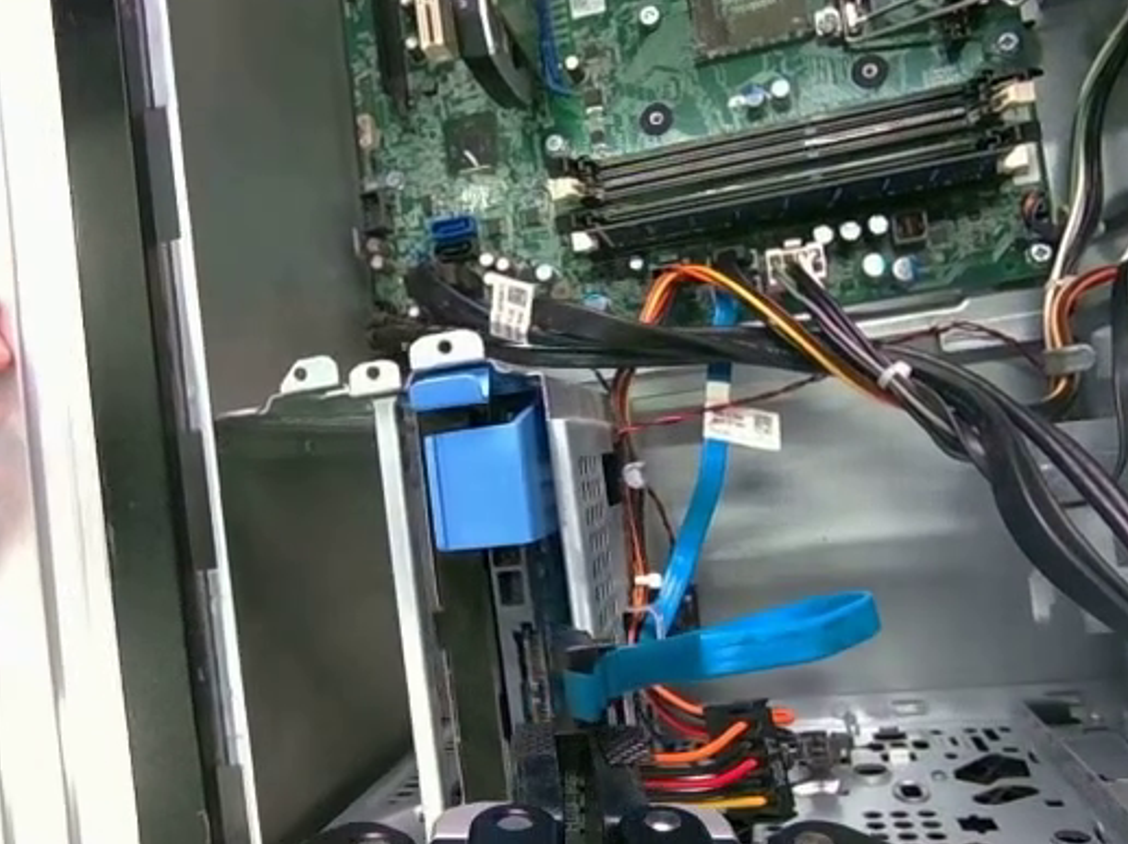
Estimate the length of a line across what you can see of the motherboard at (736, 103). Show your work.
Physical span: about 24.7 cm
Opposite edges: (356, 107), (1032, 100)
Span in the image = sqrt((1032 - 356)^2 + (107 - 100)^2) = 676 px
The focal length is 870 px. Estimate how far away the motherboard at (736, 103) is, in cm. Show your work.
Depth = focal length * physical span / span in the image = 870 * 24.7 / 676 = 31.8 cm
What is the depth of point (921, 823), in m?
0.23
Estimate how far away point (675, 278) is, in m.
0.29
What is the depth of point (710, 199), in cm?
31.1
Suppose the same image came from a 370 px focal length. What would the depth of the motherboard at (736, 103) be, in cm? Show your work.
Depth = focal length * physical span / span in the image = 370 * 24.7 / 676 = 13.5 cm
